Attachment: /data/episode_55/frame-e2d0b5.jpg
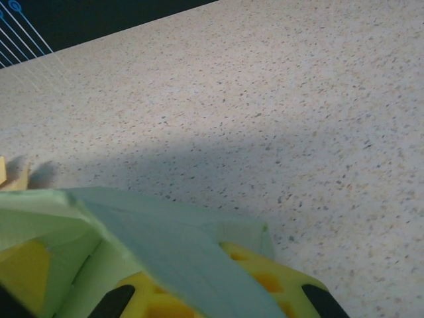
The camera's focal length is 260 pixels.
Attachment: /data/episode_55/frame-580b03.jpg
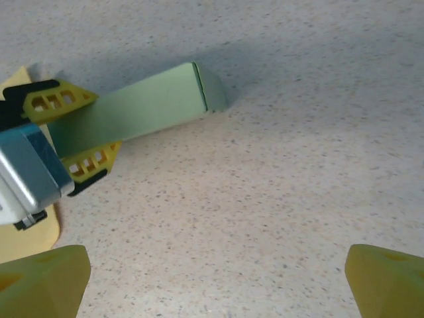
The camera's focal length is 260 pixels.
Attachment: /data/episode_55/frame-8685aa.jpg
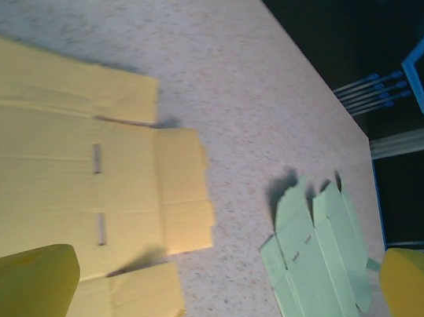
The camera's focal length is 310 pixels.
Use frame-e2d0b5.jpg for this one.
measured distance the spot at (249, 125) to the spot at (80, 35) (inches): 16
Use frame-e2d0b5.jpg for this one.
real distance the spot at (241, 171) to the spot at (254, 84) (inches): 5
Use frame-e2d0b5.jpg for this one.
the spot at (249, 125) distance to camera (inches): 10
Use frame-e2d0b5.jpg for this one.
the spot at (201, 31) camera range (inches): 15
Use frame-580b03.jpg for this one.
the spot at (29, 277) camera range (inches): 3
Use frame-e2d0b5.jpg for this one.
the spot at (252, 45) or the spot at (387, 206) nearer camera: spot at (387, 206)
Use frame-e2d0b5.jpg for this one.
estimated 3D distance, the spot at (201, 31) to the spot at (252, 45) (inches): 4
